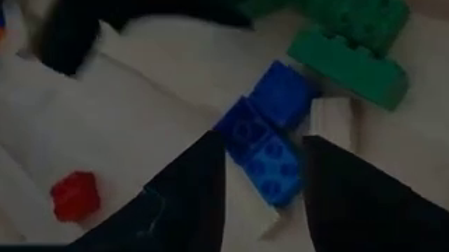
Operator: How far is the fingertip position from the green brick near (x=371, y=76)?
Robot: About 15.1cm
Operator: What lateral offset separates the blue brick near (x=284, y=91) from the gripper's fingertips?
Robot: Right by 2.6cm
Operator: If the gripper moves 30cm in the direction it points, is it still short of the blue brick near (x=284, y=91), or not? Reply YES or NO.
Robot: NO
